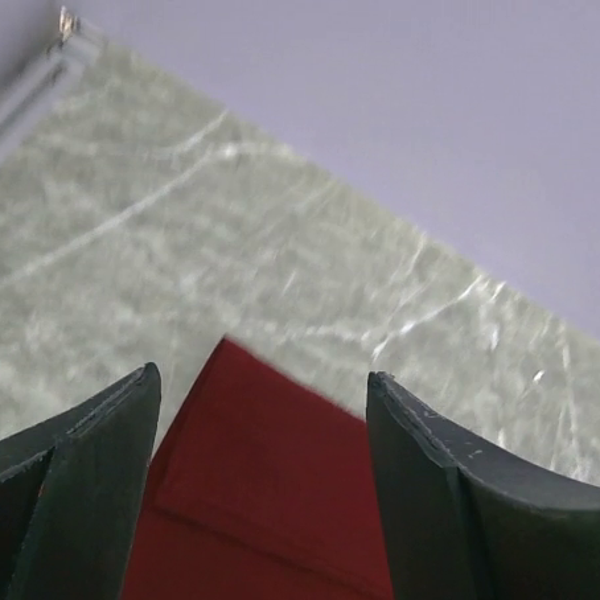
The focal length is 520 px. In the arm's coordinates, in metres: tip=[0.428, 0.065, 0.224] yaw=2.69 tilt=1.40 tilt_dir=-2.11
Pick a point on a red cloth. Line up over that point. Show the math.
Red cloth: at (259, 538)
Going straight down, the gripper lands at: (129, 493)
Error right in the image ≈ 0.087 m
Error up in the image ≈ -0.020 m
Image right, in the arm's axes = (cos(yaw), sin(yaw)) = (cos(2.69), sin(2.69)) = (-0.900, 0.436)
Image up, in the arm's axes = (-sin(yaw), cos(yaw)) = (-0.436, -0.900)
Move = error right × image right + error up × image up = 0.087 × (-0.900, 0.436) + (-0.020) × (-0.436, -0.900) = (-0.070, 0.056) m
Goal = tip + move = (0.428, 0.065) + (-0.070, 0.056) = (0.358, 0.121) m
Length of the move = √((-0.070)² + 0.056²) = 0.090 m
Already lined up (within 0.02 m)? 0.090 ≥ 0.02, so no
